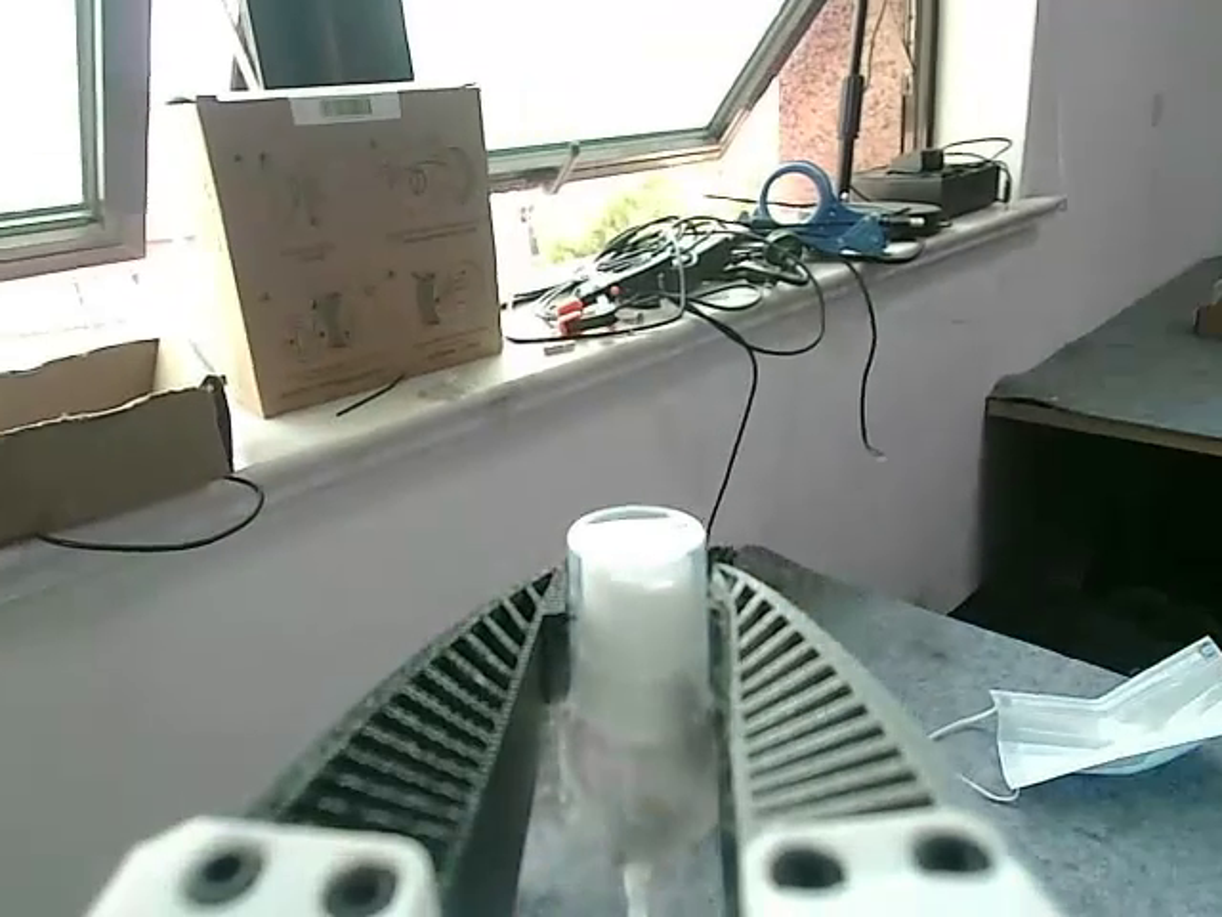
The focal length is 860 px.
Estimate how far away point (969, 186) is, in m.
1.048
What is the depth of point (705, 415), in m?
0.765
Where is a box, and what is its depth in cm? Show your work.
Pixel: (346, 228)
Endpoints: (329, 88), (354, 393)
Size in the image = √((354 − 329)² + (393 − 88)²) = 306 px
Physical size ≈ 18.4 cm
Depth = focal length × physical size / size in the image = 860 × 18.4 / 306 = 51.7 cm
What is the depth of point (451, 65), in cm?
107.1
